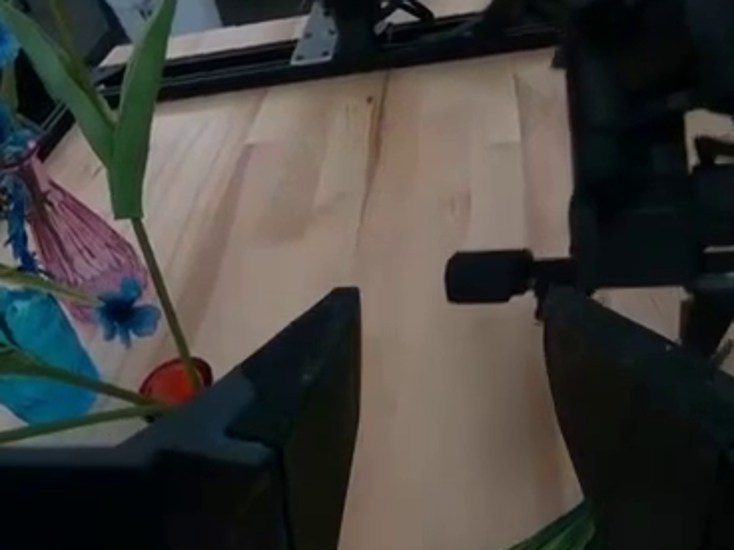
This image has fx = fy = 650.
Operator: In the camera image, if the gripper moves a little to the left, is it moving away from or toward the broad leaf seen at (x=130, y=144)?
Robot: toward
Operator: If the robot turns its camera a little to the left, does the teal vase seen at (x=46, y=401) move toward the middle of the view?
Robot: yes
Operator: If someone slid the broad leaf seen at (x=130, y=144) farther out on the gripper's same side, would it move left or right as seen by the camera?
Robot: left
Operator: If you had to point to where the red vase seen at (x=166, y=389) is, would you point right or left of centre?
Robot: left
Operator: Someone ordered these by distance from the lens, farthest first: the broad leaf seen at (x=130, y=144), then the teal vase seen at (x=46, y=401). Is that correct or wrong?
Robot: wrong
